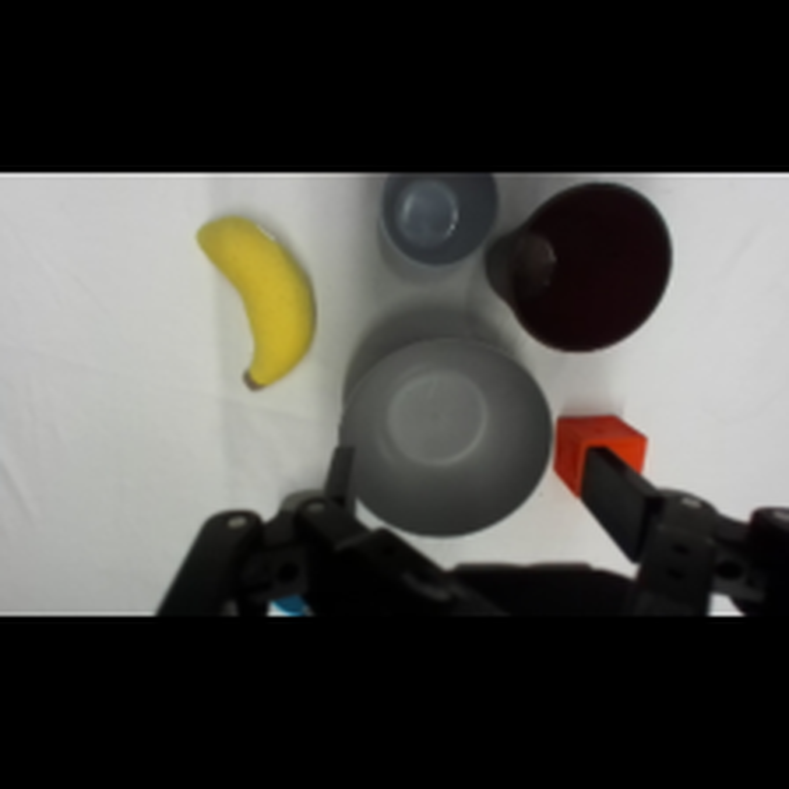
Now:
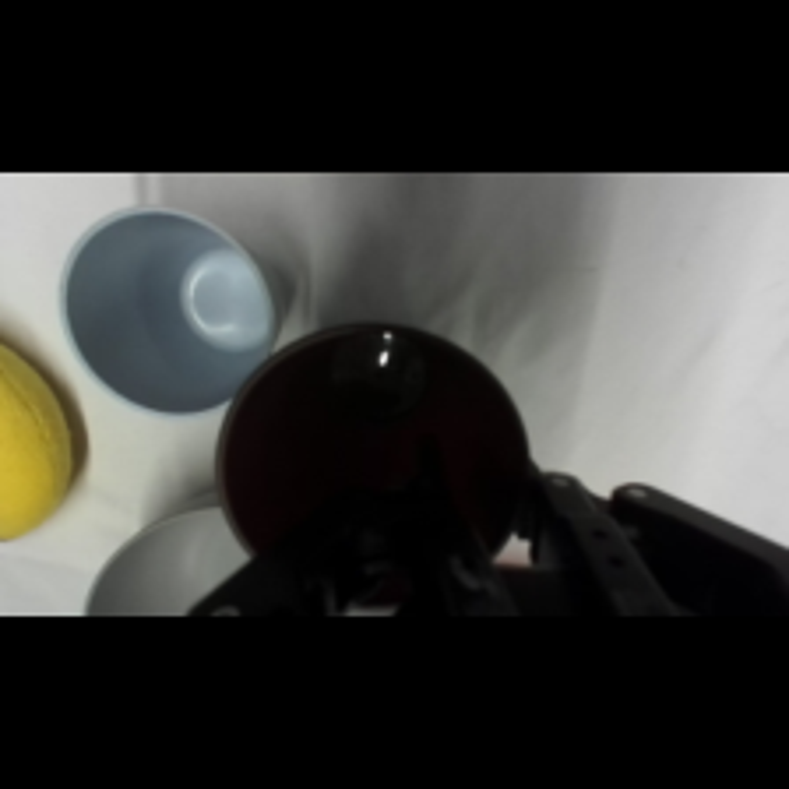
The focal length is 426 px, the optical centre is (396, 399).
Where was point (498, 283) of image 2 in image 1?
hidden
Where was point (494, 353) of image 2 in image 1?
hidden
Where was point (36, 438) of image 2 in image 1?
[306, 304]
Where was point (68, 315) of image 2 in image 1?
[383, 203]
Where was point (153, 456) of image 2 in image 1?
[359, 329]
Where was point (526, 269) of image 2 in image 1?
hidden
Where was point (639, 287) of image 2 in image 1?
[700, 203]
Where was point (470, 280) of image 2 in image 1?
hidden
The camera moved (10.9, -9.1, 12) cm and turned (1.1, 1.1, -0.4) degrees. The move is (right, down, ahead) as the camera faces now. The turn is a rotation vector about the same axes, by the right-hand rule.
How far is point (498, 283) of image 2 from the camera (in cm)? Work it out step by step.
Same point in image 1: hidden, so can't triangulate
Estimated depth ≈ 23.6 cm
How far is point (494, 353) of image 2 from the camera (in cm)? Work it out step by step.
Same point in image 1: hidden, so can't triangulate
Estimated depth ≈ 24.8 cm
